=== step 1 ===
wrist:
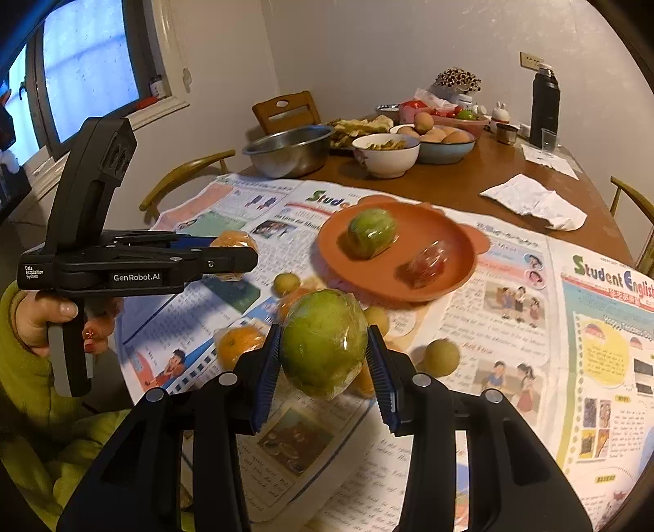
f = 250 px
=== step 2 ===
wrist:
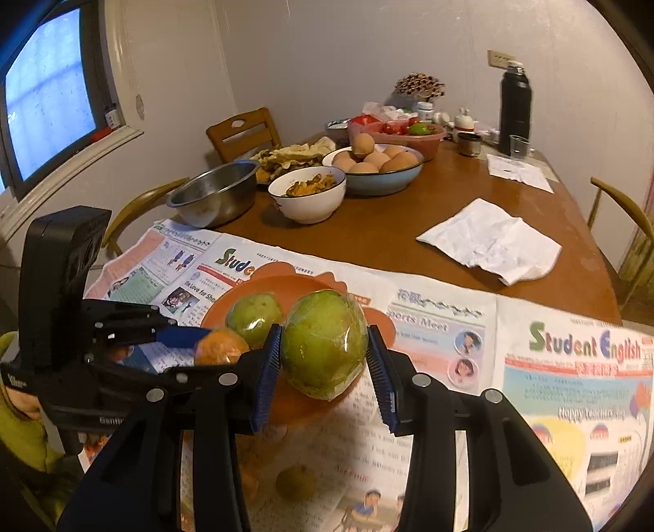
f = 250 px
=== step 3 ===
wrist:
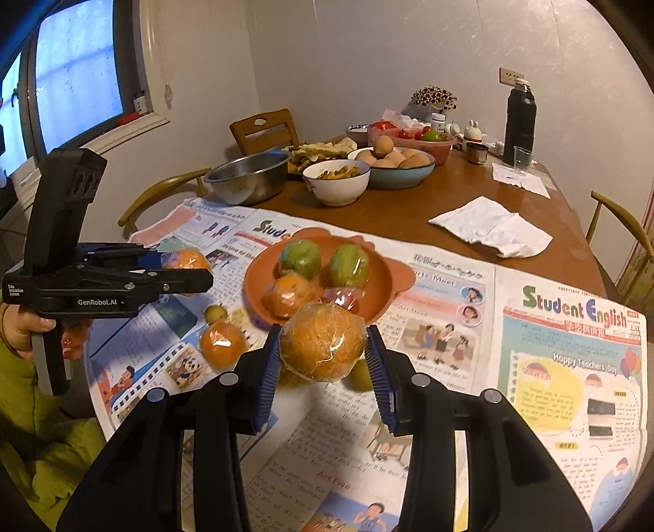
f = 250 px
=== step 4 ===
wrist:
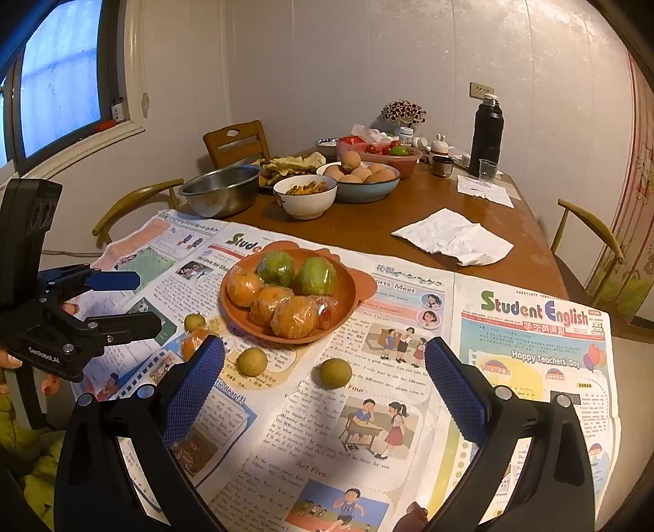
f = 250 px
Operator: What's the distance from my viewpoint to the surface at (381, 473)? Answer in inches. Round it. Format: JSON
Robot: {"estimate_in": 5}
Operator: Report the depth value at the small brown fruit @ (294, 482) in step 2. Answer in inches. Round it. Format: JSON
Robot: {"estimate_in": 4}
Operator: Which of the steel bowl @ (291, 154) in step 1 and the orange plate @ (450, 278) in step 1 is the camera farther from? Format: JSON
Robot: {"estimate": "steel bowl"}
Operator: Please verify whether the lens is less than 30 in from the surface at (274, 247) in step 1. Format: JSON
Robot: {"estimate": true}
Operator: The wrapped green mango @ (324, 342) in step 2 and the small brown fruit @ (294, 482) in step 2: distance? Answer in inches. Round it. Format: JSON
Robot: {"estimate_in": 4}
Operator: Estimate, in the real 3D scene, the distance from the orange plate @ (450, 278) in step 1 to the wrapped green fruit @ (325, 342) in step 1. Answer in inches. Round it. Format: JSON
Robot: {"estimate_in": 6}
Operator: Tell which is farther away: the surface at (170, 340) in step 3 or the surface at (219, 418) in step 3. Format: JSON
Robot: {"estimate": "surface at (170, 340) in step 3"}
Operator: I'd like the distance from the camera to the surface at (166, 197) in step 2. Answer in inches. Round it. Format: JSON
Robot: {"estimate_in": 38}
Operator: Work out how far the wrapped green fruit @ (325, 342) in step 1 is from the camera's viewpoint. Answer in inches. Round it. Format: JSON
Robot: {"estimate_in": 4}
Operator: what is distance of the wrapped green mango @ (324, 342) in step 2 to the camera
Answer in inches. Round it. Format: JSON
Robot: {"estimate_in": 4}
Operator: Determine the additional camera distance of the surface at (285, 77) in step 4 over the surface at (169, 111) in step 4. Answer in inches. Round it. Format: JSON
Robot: {"estimate_in": 6}
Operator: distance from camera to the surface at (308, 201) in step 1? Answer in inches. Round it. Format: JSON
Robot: {"estimate_in": 14}
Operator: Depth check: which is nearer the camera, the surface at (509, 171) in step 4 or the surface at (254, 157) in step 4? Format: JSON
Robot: {"estimate": "surface at (509, 171) in step 4"}
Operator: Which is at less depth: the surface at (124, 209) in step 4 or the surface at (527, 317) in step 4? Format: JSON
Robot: {"estimate": "surface at (527, 317) in step 4"}
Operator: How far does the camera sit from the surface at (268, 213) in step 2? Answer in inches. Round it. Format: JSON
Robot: {"estimate_in": 16}
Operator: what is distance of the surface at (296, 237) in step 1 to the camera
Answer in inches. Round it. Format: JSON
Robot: {"estimate_in": 12}
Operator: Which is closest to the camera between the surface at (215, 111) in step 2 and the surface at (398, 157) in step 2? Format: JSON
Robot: {"estimate": "surface at (398, 157) in step 2"}
